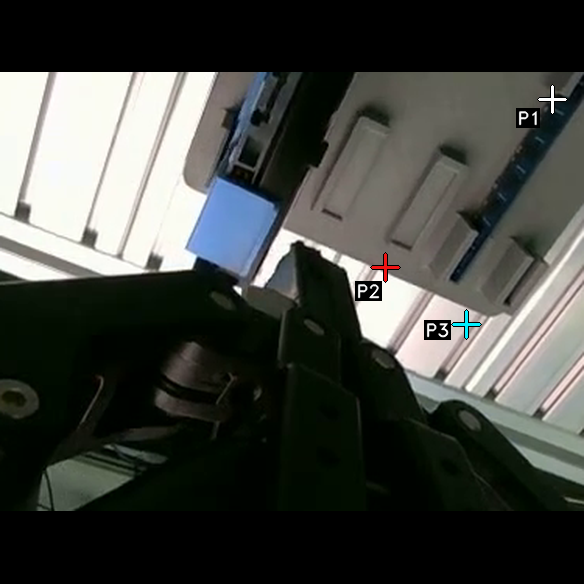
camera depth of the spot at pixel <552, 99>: 0.319 metres
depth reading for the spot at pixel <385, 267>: 0.361 metres
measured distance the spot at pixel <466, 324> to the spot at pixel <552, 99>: 0.138 metres
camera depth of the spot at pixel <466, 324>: 0.389 metres
